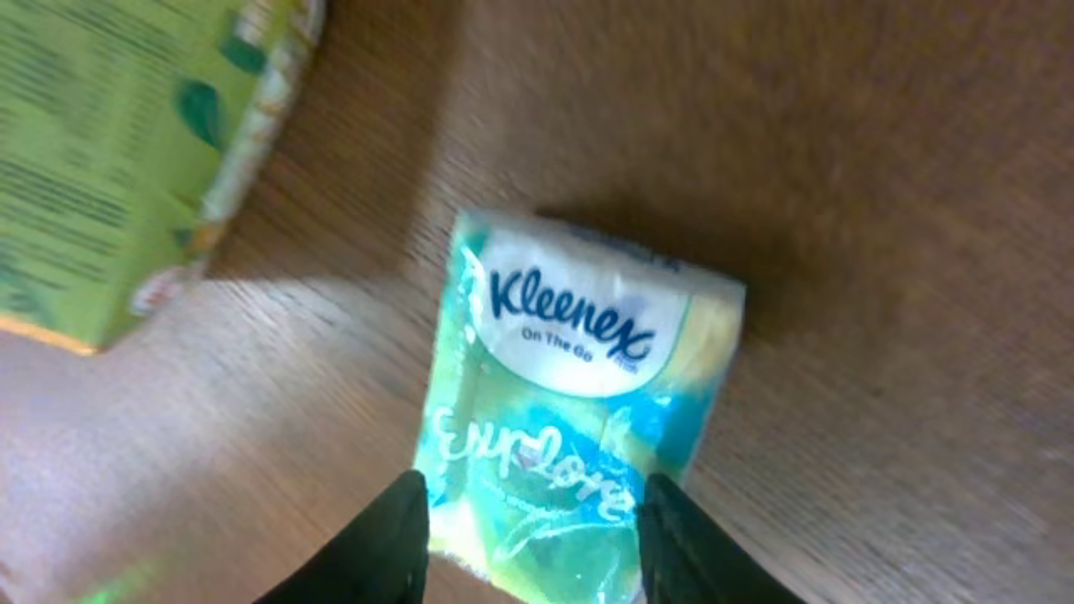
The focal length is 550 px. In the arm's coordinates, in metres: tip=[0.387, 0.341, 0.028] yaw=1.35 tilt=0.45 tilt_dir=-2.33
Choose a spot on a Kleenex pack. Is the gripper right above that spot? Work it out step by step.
Kleenex pack: pixel (571, 403)
Spot straight below the gripper: (538, 489)
Error right in the picture ≈ 0.005 m
Error up in the picture ≈ 0.018 m
Picture right, in the arm's axes = (cos(yaw), sin(yaw)) = (cos(1.35), sin(1.35)) = (0.219, 0.976)
Picture up, in the arm's axes = (-sin(yaw), cos(yaw)) = (-0.976, 0.219)
Move = error right × picture right + error up × picture up = 0.005 × (0.219, 0.976) + 0.018 × (-0.976, 0.219) = (-0.016, 0.009) m
New position = tip + move = (0.387, 0.341) + (-0.016, 0.009) = (0.371, 0.350) m
Distance to move = √((-0.016)² + 0.009²) = 0.018 m
Lined up (within 0.02 m)? 0.018 < 0.02, so yes
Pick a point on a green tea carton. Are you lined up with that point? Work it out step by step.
Green tea carton: pixel (116, 151)
Spot straight below the gripper: (538, 489)
Error right in the picture ≈ -0.086 m
Error up in the picture ≈ 0.060 m
Picture right, in the arm's axes = (cos(yaw), sin(yaw)) = (cos(1.35), sin(1.35)) = (0.219, 0.976)
Picture up, in the arm's axes = (-sin(yaw), cos(yaw)) = (-0.976, 0.219)
Move = error right × picture right + error up × picture up = -0.086 × (0.219, 0.976) + 0.060 × (-0.976, 0.219) = (-0.077, -0.071) m
New position = tip + move = (0.387, 0.341) + (-0.077, -0.071) = (0.310, 0.270) m
Distance to move = √((-0.077)² + (-0.071)²) = 0.105 m
Lined up (within 0.02 m)? 0.105 ≥ 0.02, so no
